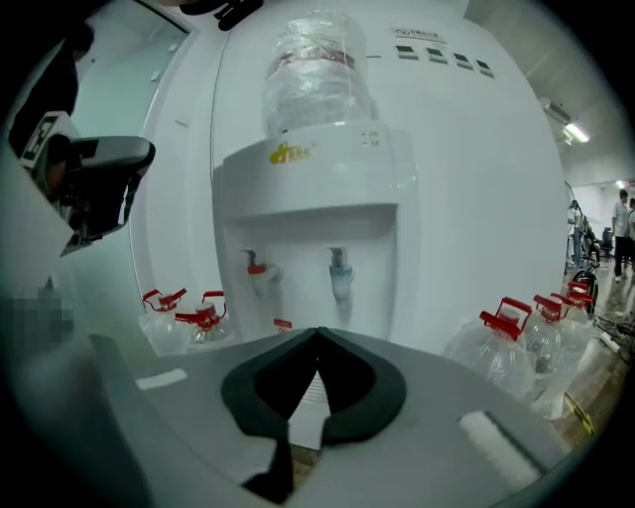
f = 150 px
Identify whichever of point (382,313) and the blue tap at (339,270) lies farther from the camera.

point (382,313)

Check whether point (307,317) lies at a greater depth than point (204,196).

no

Point (249,217) — depth (m)?

0.205 m

I wonder if point (338,127) is further away from the camera than point (245,157).

no

What's the depth to point (196,176) (m)?

0.614 m

